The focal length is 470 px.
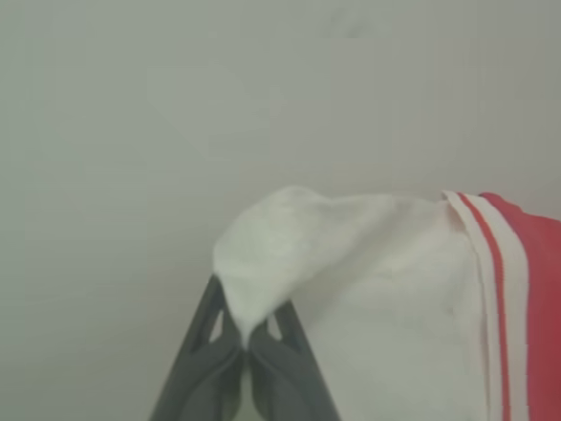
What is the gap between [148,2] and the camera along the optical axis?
0.256m

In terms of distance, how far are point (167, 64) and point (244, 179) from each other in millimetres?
79

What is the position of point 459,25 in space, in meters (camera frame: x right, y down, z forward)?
(0.098, -0.102, 0.266)

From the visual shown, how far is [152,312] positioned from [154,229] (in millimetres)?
62

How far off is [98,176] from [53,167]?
0.091 ft

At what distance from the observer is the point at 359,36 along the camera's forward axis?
0.871 feet

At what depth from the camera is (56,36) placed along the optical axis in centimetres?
25.9

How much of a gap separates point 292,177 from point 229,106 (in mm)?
57

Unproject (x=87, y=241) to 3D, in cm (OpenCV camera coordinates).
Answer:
(-12.7, 2.0, 30.1)

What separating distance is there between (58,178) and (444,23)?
24.4 centimetres

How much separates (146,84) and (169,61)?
0.019m

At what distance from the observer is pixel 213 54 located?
266 mm

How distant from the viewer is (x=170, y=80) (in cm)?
27.0

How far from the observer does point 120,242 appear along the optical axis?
0.302 meters

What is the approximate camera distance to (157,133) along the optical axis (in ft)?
0.920

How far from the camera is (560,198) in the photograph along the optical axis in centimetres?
30.3

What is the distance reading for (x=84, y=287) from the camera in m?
0.310

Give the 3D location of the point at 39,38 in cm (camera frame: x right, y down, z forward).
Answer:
(-13.4, -9.6, 25.9)
